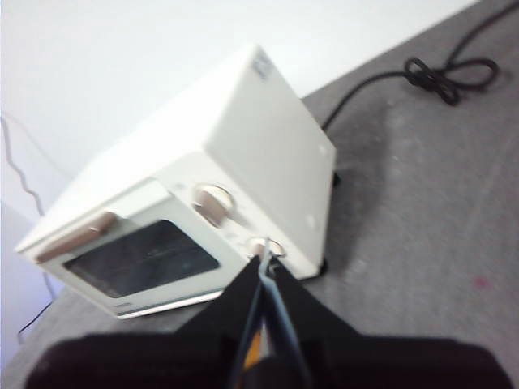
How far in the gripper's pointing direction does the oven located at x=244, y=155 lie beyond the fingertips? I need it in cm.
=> 20.1 centimeters in the pointing direction.
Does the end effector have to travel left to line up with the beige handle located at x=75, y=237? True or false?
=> true
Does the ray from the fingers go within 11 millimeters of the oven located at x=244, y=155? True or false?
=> false
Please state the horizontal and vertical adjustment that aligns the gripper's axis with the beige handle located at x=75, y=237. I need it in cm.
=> Go 19.0 centimeters to the left and 10.2 centimeters down.
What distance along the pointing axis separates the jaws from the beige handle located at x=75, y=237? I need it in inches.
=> I'd say 8.4 inches.
